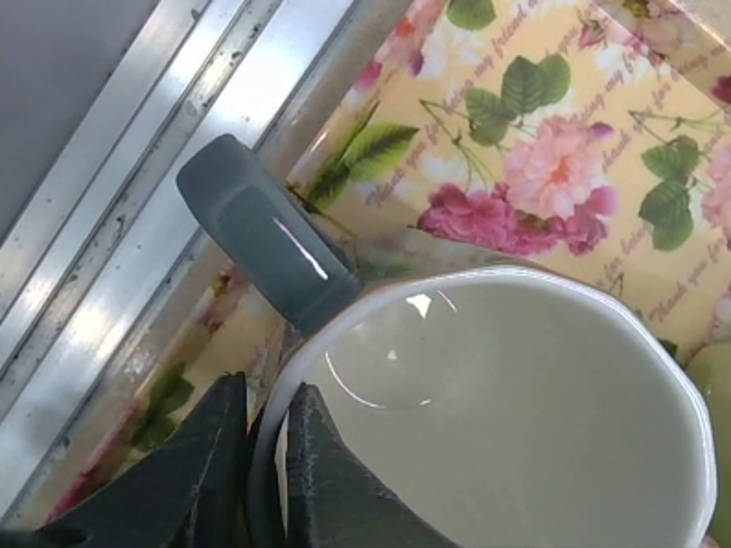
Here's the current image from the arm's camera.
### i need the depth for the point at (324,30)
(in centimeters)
I'd estimate 24.0 centimeters.

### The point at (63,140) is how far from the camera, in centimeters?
Roughly 23.9 centimeters.

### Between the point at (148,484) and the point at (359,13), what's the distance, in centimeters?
Somewhere around 19.1 centimeters.

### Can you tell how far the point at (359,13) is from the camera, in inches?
Approximately 9.4 inches.

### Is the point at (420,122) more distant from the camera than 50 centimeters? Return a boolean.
false

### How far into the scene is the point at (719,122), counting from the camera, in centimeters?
24.0 centimeters from the camera.

